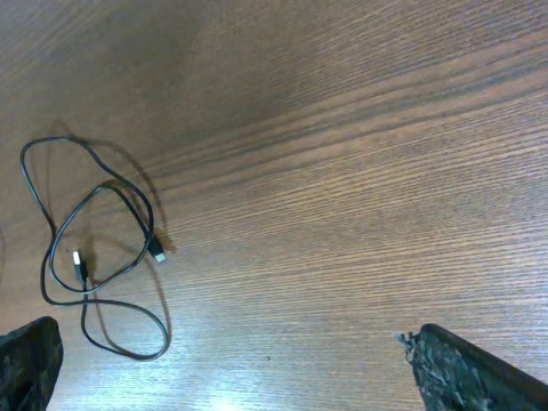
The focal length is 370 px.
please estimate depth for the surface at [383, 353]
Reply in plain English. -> Roughly 9.3 inches.
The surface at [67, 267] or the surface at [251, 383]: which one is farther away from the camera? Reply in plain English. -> The surface at [67, 267] is further.
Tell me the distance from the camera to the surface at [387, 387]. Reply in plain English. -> 9.4 inches.
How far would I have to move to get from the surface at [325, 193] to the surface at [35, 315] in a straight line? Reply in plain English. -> That's roughly 13.9 inches.
